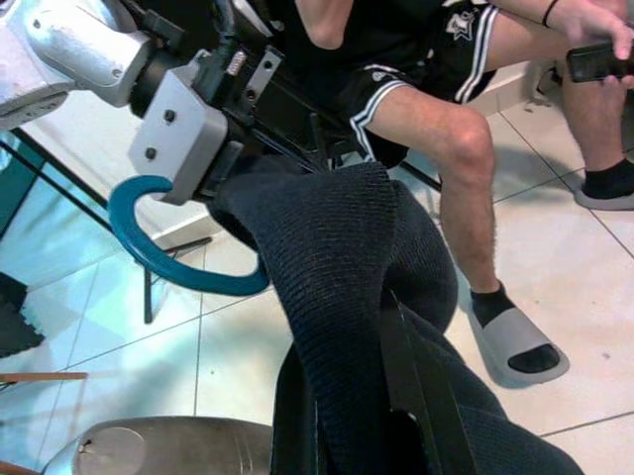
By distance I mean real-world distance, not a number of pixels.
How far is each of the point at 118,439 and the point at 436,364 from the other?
35.0cm

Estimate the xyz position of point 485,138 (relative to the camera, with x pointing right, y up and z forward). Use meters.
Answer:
(0.271, 0.149, 0.641)

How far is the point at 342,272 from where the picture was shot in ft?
0.235

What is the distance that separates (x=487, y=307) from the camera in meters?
0.808

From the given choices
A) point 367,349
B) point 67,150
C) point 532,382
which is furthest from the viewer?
point 67,150

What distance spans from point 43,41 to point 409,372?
253 mm

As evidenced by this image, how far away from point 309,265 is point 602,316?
3.149 ft

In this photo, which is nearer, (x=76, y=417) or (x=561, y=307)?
(x=561, y=307)

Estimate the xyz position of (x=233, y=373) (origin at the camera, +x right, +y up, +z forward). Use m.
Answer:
(-0.221, -0.378, 1.063)

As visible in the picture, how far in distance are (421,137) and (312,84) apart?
290 mm

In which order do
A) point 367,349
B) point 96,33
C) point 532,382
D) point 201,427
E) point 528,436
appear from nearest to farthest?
point 367,349 < point 528,436 < point 96,33 < point 201,427 < point 532,382

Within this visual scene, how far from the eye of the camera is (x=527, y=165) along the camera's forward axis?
110.3cm

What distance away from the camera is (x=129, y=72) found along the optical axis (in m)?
0.218

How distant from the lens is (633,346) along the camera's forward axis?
765mm

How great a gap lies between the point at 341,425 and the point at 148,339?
136.6 centimetres

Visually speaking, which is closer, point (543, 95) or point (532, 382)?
point (532, 382)

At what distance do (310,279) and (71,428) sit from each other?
145.6cm

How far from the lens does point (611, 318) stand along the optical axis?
0.806 metres

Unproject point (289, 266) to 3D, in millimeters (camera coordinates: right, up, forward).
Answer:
(-5, -6, 72)

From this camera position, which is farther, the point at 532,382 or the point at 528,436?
the point at 532,382

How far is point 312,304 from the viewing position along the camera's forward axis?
6.8cm

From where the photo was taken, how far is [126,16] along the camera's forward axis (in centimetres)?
22.4

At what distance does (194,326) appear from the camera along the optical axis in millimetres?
1228
